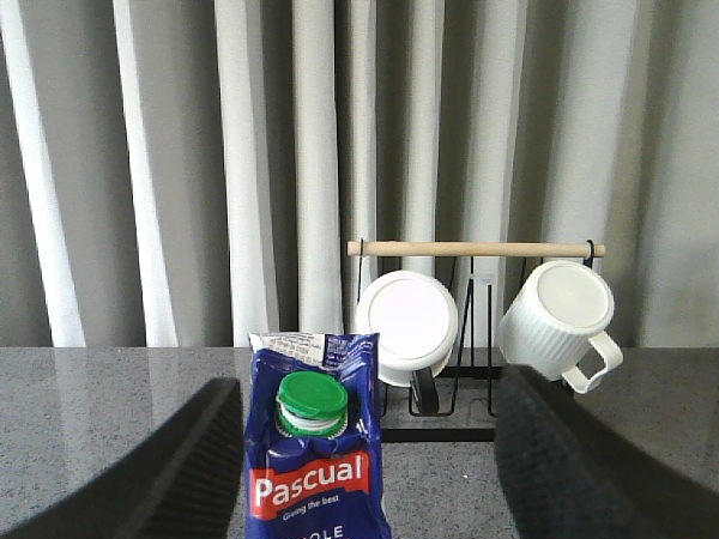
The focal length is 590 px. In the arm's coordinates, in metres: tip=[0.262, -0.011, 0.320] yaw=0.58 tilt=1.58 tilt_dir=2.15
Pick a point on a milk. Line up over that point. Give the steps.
Milk: pixel (314, 478)
Spot straight below the gripper: below the picture
Gap right in the picture ≈ -0.022 m
Gap up in the picture ≈ 0.102 m
Picture right, in the arm's axes = (cos(yaw), sin(yaw)) = (cos(0.58), sin(0.58)) = (0.836, 0.548)
Picture up, in the arm's axes = (-sin(yaw), cos(yaw)) = (-0.548, 0.836)
Move = gap right × picture right + gap up × picture up = -0.022 × (0.836, 0.548) + 0.102 × (-0.548, 0.836) = (-0.074, 0.073) m
New position = tip + move = (0.262, -0.011) + (-0.074, 0.073) = (0.188, 0.062) m
Length of the move = √((-0.074)² + 0.073²) = 0.104 m
Already lined up (within 0.02 m)? 0.104 ≥ 0.02, so no
